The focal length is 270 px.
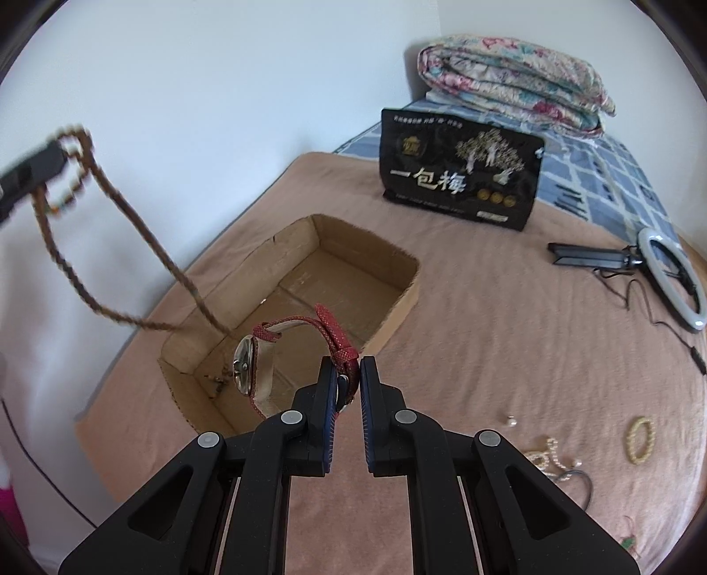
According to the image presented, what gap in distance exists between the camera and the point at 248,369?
138 millimetres

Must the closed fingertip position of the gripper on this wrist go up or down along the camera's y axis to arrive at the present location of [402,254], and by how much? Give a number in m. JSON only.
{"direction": "up", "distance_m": 0.077}

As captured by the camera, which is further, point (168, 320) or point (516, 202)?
point (168, 320)

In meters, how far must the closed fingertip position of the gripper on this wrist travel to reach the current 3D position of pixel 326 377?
0.029

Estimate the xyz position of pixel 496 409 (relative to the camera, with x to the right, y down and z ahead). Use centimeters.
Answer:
(14.4, 11.2, 21.9)

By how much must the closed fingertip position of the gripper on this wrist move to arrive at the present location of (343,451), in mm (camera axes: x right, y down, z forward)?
(-5, 109, 93)

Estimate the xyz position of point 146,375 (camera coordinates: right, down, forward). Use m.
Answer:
(-0.290, 0.117, 0.300)

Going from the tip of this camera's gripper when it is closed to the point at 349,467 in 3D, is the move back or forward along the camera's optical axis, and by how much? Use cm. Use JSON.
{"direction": "forward", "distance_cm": 8.3}

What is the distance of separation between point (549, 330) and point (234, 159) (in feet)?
1.818

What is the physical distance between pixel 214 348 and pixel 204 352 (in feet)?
0.045

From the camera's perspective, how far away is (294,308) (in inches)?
12.64

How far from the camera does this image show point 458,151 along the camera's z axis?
0.317 meters

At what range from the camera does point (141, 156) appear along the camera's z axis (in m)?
0.276

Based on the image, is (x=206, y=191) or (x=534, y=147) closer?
(x=534, y=147)

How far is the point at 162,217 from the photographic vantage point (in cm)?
35.2

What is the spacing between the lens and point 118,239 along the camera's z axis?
11.63 inches

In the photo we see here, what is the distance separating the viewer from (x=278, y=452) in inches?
2.46

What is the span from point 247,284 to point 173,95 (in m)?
0.328

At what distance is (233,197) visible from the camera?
0.458 metres

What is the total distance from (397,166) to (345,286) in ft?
0.650

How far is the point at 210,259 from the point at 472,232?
41.1 cm

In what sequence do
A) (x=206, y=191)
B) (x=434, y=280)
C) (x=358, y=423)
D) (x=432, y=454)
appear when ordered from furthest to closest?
1. (x=206, y=191)
2. (x=434, y=280)
3. (x=358, y=423)
4. (x=432, y=454)

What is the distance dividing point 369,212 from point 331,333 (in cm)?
33.2

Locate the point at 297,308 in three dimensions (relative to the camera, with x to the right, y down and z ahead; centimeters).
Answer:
(-6.0, 1.7, 32.1)

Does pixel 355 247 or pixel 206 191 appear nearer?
pixel 355 247

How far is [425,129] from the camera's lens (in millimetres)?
316

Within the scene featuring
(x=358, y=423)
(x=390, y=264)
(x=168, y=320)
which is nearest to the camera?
(x=358, y=423)
